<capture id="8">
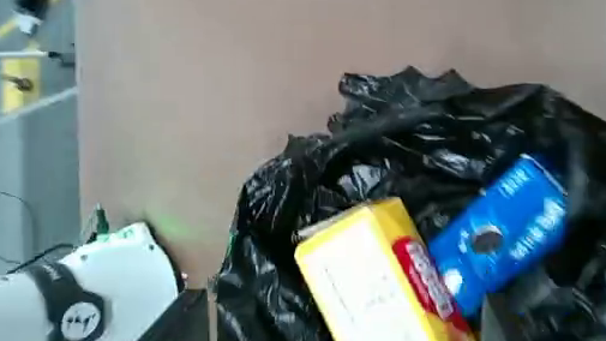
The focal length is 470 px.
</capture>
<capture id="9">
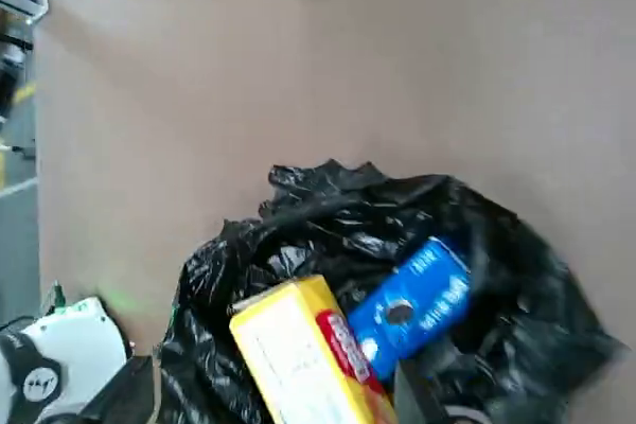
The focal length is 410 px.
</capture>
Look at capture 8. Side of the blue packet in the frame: right.
